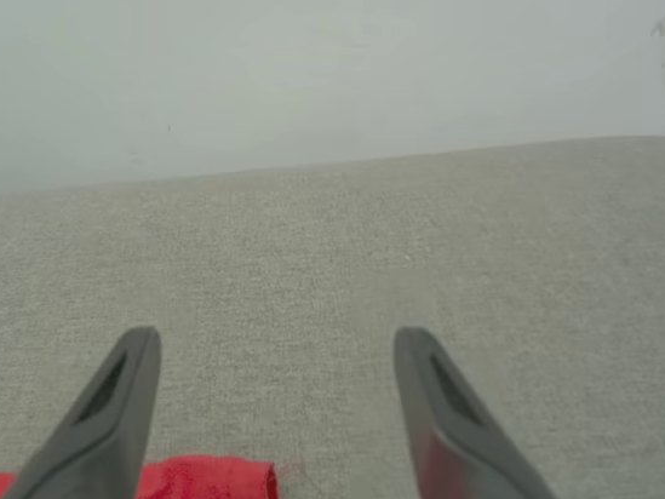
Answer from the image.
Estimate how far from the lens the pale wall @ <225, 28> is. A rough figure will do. I'd estimate 50 cm.
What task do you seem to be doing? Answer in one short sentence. I may be about to handle the red cloth, though the exact task isn't clear from this view.
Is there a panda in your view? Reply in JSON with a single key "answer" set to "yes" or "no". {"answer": "no"}
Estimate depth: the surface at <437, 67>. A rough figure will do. The camera is 54 cm from the surface at <437, 67>.
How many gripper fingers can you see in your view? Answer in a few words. Two gripper fingers.
